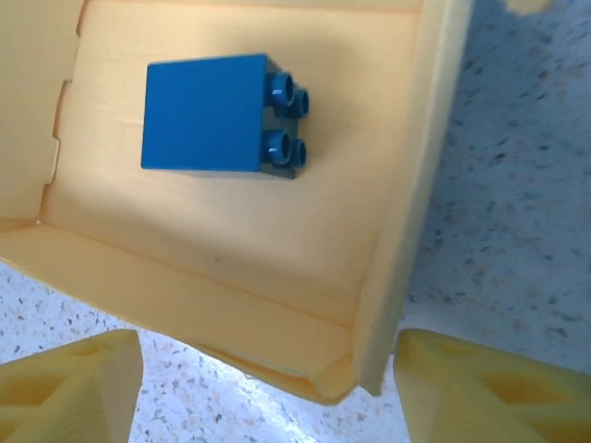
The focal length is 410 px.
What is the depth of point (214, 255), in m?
0.147
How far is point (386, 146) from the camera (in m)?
0.127
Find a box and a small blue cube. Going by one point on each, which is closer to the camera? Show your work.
Box: at (276, 276), depth ≈ 13.8 cm
Small blue cube: at (225, 113), depth ≈ 11.0 cm
Comparison: 11.0 < 13.8
Closer to the camera: small blue cube
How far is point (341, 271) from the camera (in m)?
0.130
